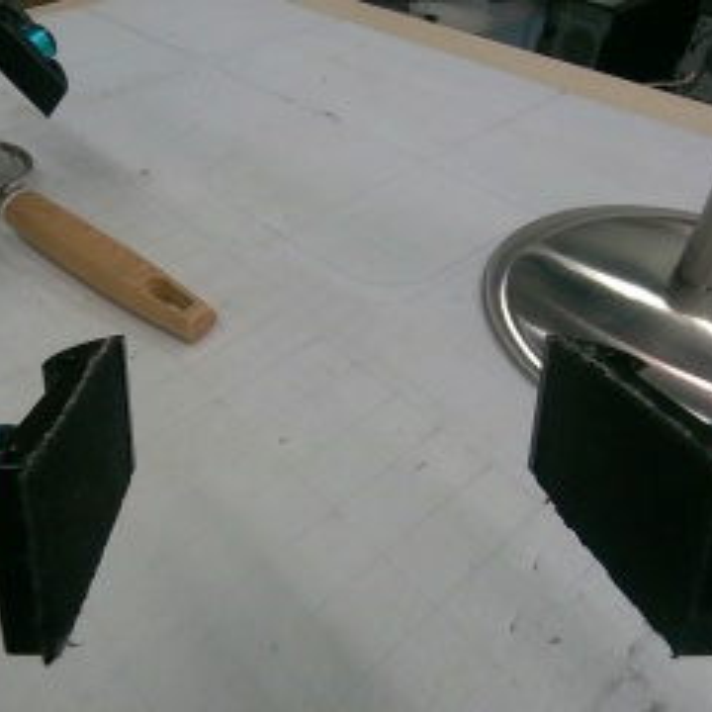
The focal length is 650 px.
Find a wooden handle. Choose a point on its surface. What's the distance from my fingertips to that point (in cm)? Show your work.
Where the fingertips would meet: at (317, 393), depth ~ 11.2 cm
Wooden handle: at (54, 229), depth ~ 27.3 cm
Ahead = object depth - fingertip depth = 27.3 - 11.2 = 16.1 cm
Right of the fingertips ~ -9.8 cm
Down from the fingertips ~ -6.0 cm
Total distance = sqrt(ahead**2 + right**2 + down**2) = sqrt(16.1**2 + (-9.8)**2 + (-6.0)**2) = 19.8 cm
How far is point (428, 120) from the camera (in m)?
0.37
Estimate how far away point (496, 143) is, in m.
0.35
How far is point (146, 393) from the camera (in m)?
0.23
